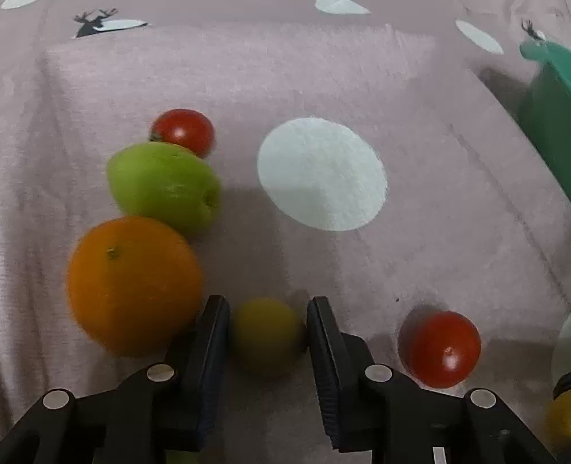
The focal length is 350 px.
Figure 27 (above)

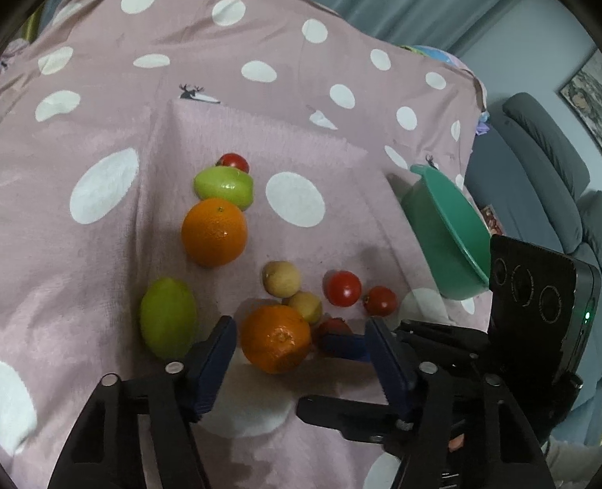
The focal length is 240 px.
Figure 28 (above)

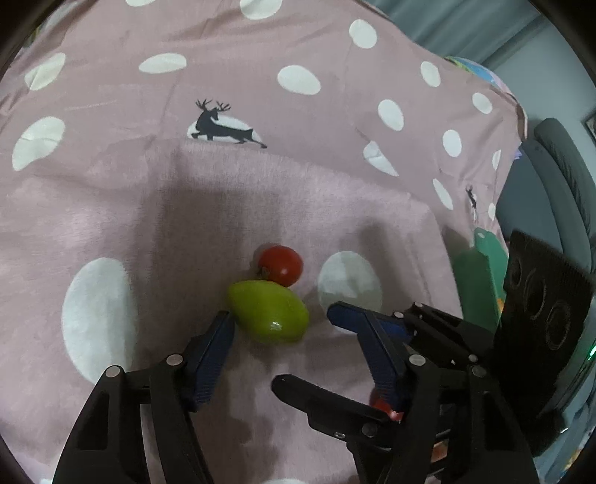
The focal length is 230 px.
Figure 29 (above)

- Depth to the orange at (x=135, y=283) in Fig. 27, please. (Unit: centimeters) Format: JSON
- {"estimate_cm": 9.2}
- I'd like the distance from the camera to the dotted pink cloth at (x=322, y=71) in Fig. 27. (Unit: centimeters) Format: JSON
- {"estimate_cm": 20.1}
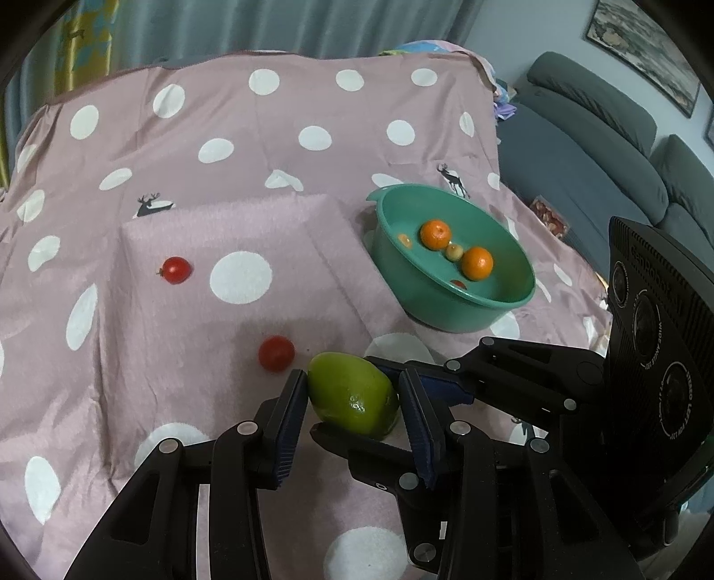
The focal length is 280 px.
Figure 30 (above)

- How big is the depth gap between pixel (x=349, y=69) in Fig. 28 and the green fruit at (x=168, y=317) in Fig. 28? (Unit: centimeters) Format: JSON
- {"estimate_cm": 35.6}
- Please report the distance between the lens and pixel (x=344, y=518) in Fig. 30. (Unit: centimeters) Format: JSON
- {"estimate_cm": 15.3}
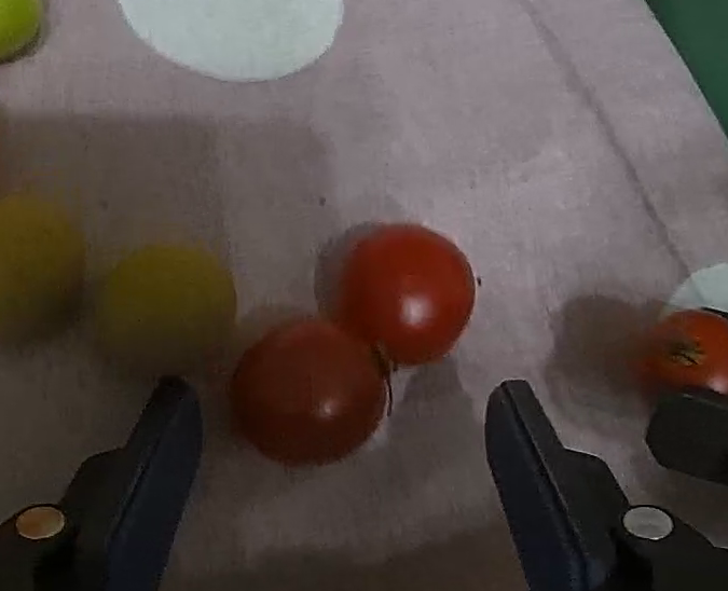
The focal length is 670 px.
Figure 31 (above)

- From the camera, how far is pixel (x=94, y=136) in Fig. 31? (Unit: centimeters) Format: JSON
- {"estimate_cm": 14.2}
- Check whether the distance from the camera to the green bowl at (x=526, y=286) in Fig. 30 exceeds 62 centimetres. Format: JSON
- {"estimate": false}
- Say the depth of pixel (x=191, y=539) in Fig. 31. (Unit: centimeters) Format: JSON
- {"estimate_cm": 11.8}
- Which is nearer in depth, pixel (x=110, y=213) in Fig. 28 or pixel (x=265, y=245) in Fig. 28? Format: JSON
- {"estimate": "pixel (x=110, y=213) in Fig. 28"}
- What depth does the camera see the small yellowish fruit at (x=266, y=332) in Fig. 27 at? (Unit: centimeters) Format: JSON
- {"estimate_cm": 11.0}
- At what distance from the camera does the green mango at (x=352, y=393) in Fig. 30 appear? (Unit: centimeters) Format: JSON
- {"estimate_cm": 10.9}
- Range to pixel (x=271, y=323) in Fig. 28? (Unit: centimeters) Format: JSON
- {"estimate_cm": 13.1}
